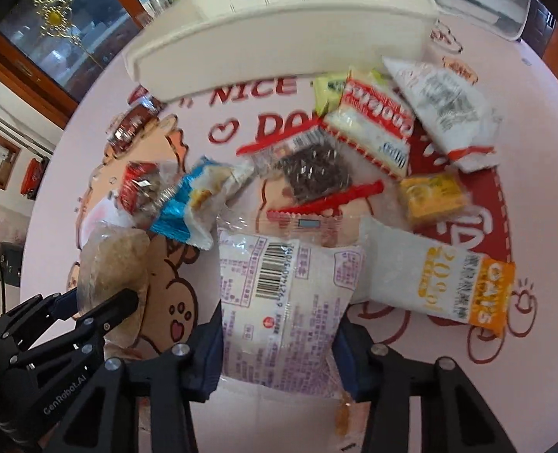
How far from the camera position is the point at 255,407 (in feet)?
0.410

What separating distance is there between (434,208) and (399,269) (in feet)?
0.149

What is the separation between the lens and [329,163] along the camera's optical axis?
0.144 metres

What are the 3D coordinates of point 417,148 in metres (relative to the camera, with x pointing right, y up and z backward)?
(0.108, 0.063, -0.155)

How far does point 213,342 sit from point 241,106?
202 mm

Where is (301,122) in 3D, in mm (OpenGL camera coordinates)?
(19, 87, -183)

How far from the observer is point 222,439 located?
120 mm

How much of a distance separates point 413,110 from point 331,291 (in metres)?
0.151

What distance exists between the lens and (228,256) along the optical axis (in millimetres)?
105

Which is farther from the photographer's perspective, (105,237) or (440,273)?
(105,237)

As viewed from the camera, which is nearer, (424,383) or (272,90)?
(424,383)

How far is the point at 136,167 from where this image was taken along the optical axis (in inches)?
6.66

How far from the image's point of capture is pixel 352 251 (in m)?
0.097

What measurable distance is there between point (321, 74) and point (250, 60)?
0.227ft

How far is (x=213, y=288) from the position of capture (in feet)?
0.513

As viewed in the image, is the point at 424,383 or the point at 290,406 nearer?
the point at 424,383

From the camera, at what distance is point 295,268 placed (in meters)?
0.098

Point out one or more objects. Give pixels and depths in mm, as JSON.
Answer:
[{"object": "barcode packet", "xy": [286, 305], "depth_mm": 92}]
